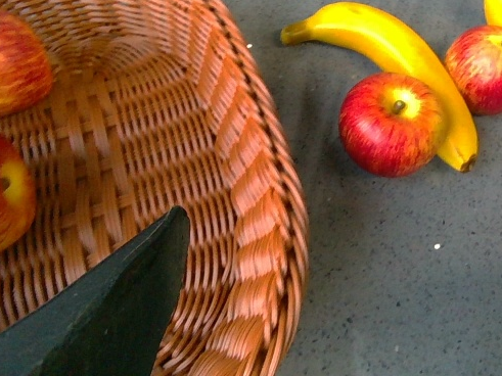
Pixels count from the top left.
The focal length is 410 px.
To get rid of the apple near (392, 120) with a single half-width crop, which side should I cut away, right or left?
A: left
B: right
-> B
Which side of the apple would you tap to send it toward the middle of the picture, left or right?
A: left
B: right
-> B
